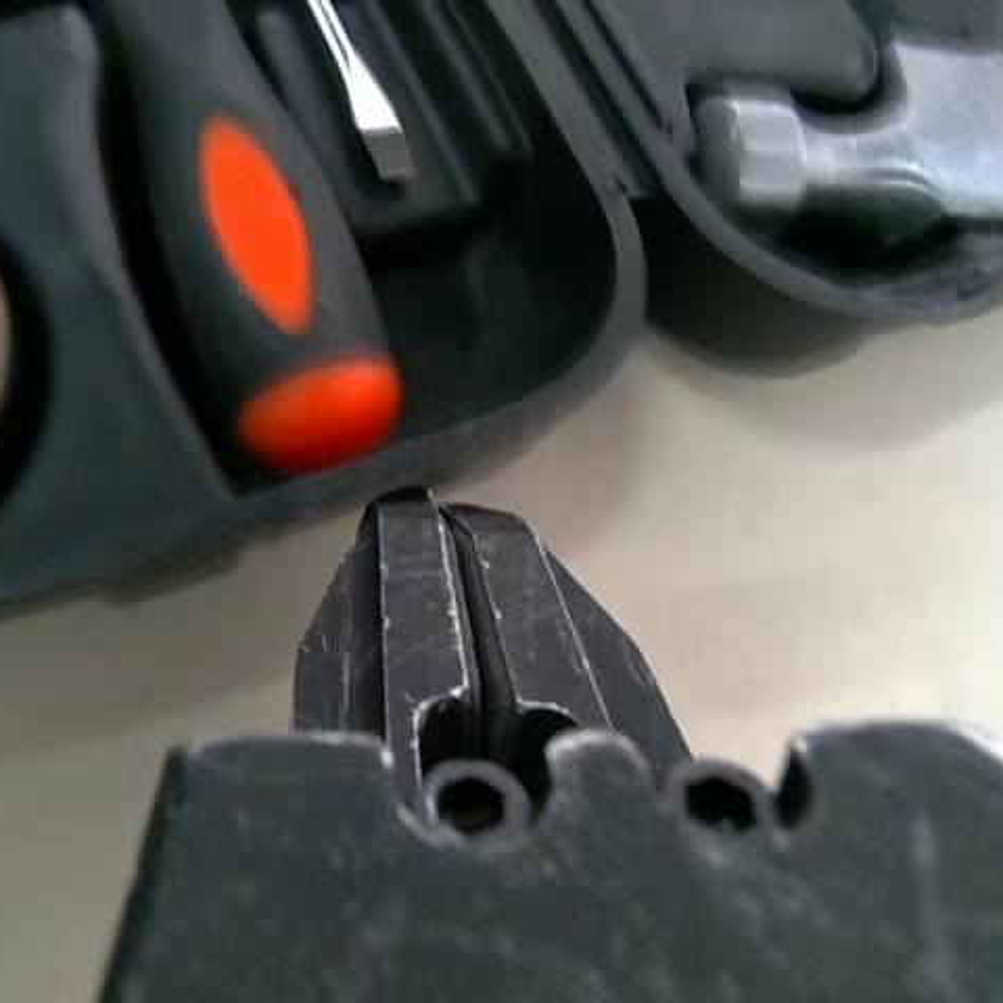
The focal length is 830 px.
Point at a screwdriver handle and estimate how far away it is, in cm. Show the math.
Position in the image: (251, 228)
Edges: (164, 251), (333, 195)
Span in the image = √((333 - 164)² + (251 - 195)²) = 178 px
Actual span ≈ 2.4 cm
Distance from the camera = focal length × actual span / span in the image = 830 × 2.4 / 178 = 11.2 cm
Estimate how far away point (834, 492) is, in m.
0.130
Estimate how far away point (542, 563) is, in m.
0.081
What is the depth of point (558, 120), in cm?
12.4
